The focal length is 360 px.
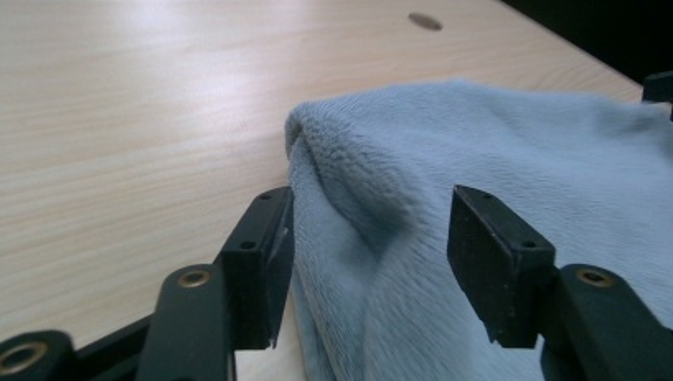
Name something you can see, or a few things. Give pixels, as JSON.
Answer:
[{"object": "towel", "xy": [484, 149]}]

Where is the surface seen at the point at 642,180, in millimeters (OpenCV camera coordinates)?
(235, -8, 271)

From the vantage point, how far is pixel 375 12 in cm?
46.4

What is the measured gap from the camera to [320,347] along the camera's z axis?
0.542 feet

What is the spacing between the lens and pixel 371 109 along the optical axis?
217 millimetres

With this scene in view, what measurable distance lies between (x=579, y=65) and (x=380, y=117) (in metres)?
0.464

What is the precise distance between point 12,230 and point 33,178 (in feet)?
0.110

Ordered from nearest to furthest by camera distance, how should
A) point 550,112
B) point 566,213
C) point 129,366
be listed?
point 129,366 < point 566,213 < point 550,112

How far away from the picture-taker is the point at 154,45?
302 mm

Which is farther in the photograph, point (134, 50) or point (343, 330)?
point (134, 50)

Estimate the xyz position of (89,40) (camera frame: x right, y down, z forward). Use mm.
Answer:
(-197, -120, 285)

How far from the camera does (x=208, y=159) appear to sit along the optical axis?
23.1cm

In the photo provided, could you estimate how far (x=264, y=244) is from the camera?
7.4 cm

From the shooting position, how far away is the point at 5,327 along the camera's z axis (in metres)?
0.147

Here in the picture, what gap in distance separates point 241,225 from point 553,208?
214mm

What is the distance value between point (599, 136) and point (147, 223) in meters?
0.343

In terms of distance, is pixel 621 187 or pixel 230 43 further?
pixel 230 43

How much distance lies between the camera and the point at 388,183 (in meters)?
0.170
